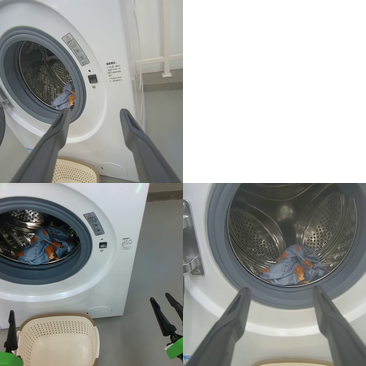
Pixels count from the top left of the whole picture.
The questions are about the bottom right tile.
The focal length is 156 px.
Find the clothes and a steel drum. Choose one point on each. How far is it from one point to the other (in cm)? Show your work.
Clothes: pixel (293, 265), depth ≈ 43.6 cm
Steel drum: pixel (261, 235), depth ≈ 66.6 cm
Gap across the image ≈ 17.7 cm
Depth gap = 66.6 - 43.6 = 23.0 cm
Distance = sqrt(gap across the image^2 + depth gap^2) = sqrt(17.7^2 + 23.0^2) = 29.0 cm
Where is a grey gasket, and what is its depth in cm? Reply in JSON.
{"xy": [219, 247], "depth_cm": 28.5}
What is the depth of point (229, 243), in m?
0.312
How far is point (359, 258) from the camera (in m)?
0.333
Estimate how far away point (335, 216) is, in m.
0.639
